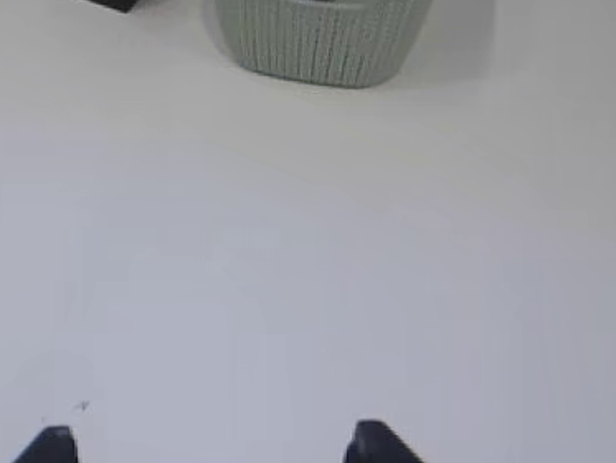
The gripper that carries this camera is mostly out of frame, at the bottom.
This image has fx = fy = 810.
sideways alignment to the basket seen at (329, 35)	right: 3.4 inches
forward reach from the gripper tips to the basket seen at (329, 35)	17.0 inches
